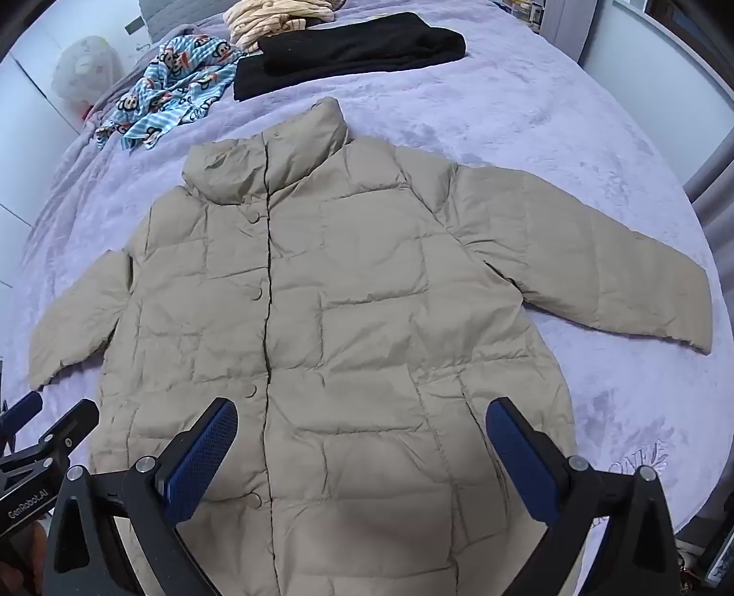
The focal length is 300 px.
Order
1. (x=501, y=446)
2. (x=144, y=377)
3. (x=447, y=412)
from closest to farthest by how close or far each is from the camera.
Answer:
(x=501, y=446)
(x=447, y=412)
(x=144, y=377)

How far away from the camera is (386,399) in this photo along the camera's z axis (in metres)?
0.229

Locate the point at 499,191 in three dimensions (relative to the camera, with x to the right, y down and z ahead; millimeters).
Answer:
(142, -115, 281)

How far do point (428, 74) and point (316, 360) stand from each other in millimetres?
534

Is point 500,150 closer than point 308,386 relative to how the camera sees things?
No

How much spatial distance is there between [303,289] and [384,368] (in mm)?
111

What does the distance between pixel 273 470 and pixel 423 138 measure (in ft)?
1.391

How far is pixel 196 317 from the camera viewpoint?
28.9 centimetres

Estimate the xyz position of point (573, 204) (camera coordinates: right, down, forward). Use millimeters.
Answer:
(248, -116, 280)

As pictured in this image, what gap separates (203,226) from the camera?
1.080 feet

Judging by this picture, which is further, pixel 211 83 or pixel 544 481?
pixel 211 83

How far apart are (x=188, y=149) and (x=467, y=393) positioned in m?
0.578

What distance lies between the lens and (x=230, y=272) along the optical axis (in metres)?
0.308

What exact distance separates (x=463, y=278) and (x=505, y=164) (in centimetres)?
20.0

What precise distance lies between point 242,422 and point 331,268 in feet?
0.551

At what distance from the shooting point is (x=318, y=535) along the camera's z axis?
0.175 metres

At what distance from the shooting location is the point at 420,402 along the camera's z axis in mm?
227

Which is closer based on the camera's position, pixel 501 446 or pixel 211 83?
pixel 501 446

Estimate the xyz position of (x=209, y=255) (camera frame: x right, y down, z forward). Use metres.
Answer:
(-0.189, -0.054, 0.318)

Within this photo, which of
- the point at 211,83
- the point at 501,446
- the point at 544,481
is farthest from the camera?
the point at 211,83

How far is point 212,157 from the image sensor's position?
32.3 centimetres

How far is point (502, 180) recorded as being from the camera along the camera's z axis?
0.286m

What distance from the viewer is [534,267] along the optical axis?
0.246m
